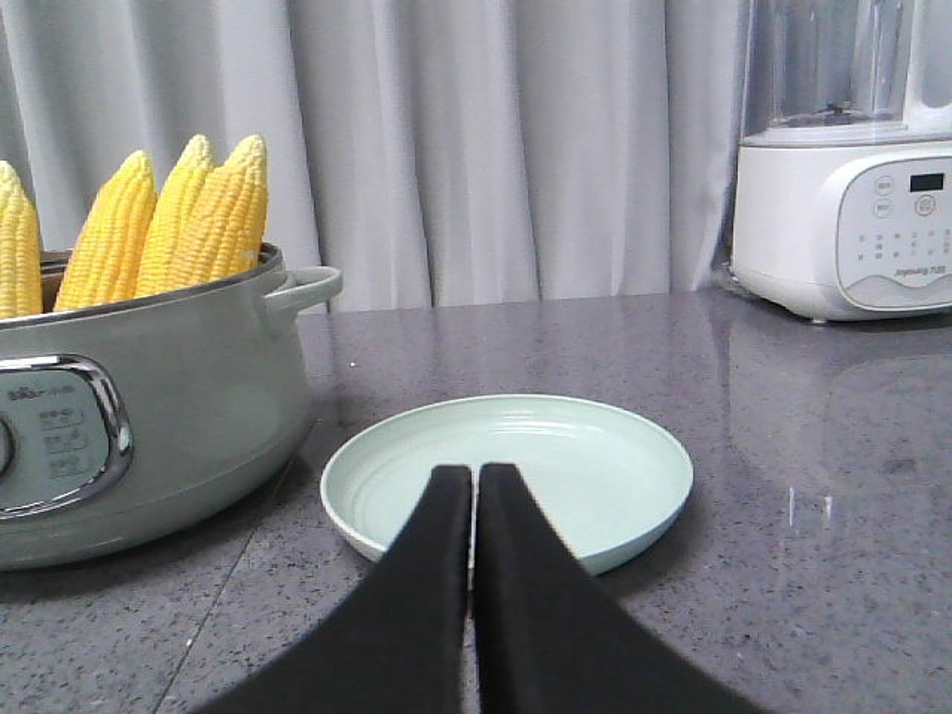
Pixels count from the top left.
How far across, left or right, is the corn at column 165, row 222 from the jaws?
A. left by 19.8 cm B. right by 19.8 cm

A

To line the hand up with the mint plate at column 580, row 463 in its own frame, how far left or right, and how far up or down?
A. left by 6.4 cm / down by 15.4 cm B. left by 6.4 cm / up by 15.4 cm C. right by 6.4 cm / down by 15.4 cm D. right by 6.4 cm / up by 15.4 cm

C

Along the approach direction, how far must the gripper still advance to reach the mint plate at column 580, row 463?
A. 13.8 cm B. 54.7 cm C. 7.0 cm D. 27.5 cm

D

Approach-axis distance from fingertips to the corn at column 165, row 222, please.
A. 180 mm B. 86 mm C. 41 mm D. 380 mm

D

